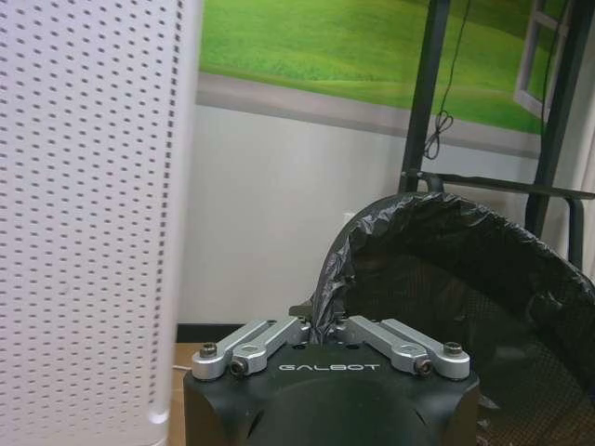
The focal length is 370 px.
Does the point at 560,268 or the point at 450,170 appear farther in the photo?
the point at 450,170

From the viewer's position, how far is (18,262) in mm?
478

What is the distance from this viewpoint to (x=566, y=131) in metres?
1.26

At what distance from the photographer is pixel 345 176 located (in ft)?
3.73

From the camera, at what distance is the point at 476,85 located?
1.20 m

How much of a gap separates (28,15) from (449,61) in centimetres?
111.6

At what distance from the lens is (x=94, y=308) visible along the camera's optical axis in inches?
20.02

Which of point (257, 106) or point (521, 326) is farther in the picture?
point (257, 106)

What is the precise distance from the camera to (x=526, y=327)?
28.2 cm

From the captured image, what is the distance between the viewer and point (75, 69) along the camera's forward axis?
0.45 metres

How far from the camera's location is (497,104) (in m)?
1.23

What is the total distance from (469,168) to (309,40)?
68.4cm

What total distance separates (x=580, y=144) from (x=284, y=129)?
0.98 metres

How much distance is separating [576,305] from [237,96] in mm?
936

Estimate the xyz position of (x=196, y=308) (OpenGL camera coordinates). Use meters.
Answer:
(-0.305, -0.239, -1.094)

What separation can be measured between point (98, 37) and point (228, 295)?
0.79 metres

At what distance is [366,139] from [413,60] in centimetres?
28.4

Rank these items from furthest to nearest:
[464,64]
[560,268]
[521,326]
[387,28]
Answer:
[464,64] > [387,28] > [521,326] > [560,268]

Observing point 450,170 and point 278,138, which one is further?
point 450,170

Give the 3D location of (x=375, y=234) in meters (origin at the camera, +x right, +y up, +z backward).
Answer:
(0.049, -0.003, -0.236)

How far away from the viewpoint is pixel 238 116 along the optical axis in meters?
1.02

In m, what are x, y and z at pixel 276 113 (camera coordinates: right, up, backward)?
(-0.063, 0.331, -1.046)

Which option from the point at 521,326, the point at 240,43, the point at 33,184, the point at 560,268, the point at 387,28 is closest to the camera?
the point at 560,268
